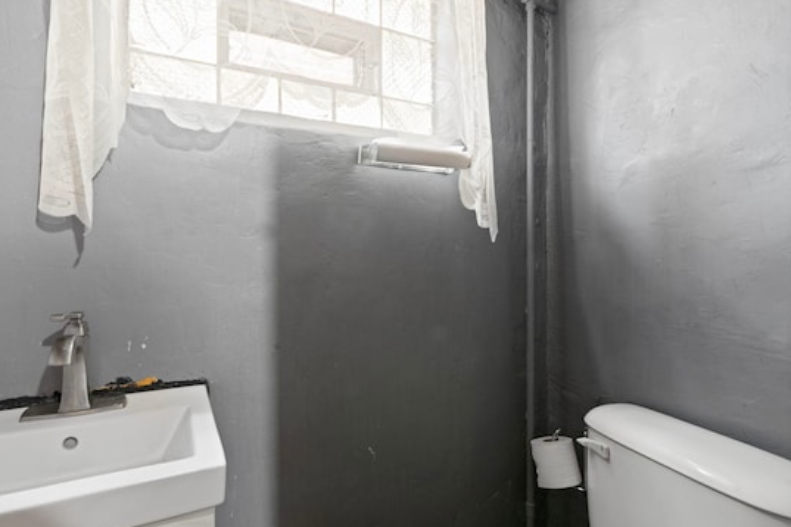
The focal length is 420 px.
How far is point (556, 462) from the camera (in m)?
1.218
